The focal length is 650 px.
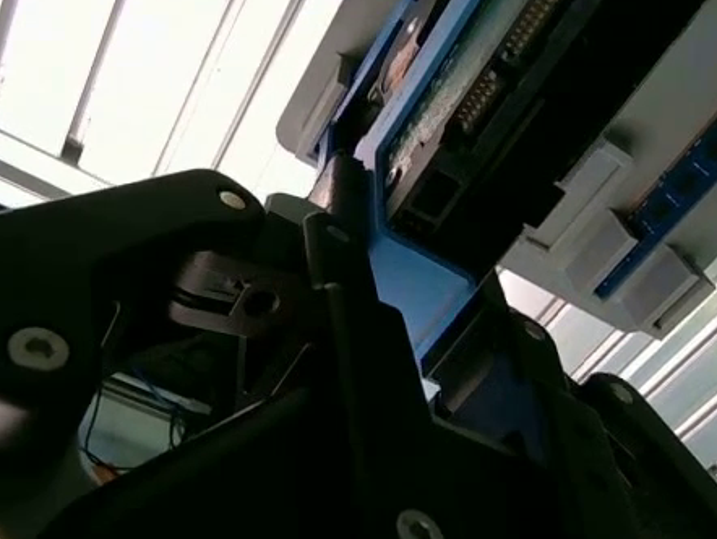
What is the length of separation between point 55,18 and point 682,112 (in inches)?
10.17

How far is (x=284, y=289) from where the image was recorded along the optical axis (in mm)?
110

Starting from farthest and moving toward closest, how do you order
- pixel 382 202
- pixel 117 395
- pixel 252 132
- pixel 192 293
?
pixel 117 395 → pixel 252 132 → pixel 382 202 → pixel 192 293

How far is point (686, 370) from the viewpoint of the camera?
34.5 cm

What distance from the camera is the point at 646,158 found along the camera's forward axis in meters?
0.274

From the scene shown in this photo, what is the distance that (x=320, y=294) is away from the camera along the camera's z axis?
99mm

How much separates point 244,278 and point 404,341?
0.030 meters

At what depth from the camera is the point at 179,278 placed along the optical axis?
104 mm

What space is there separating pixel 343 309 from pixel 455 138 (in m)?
0.043

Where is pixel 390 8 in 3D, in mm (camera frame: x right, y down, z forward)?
(12, -99, 244)

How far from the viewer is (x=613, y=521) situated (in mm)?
82

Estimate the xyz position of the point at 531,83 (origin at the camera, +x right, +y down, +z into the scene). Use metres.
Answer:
(0.030, -0.032, 0.110)

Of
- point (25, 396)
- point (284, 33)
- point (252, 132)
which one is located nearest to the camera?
point (25, 396)

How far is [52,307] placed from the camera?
0.251ft

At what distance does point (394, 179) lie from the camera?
13.6cm

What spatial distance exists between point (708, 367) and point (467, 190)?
28.6 centimetres

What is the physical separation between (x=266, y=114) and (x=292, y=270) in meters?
0.177

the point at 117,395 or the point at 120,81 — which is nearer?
the point at 120,81

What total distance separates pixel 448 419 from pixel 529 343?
0.073 ft

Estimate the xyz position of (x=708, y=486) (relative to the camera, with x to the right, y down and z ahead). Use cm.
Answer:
(5.9, 3.7, 10.8)

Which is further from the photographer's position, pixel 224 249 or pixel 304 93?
pixel 304 93

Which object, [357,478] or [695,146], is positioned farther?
[695,146]

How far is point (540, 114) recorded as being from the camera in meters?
0.112
